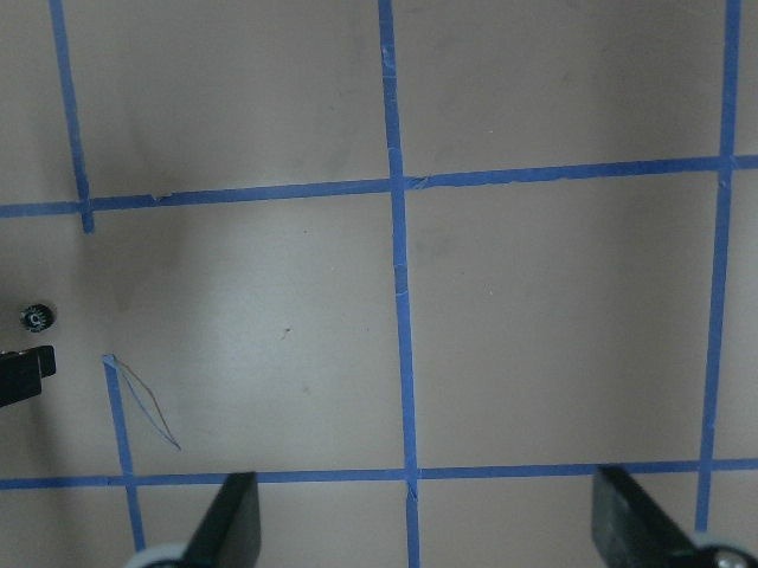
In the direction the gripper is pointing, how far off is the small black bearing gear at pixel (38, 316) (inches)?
11.3 in
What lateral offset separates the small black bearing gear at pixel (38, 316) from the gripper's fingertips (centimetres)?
29.3 cm to the left
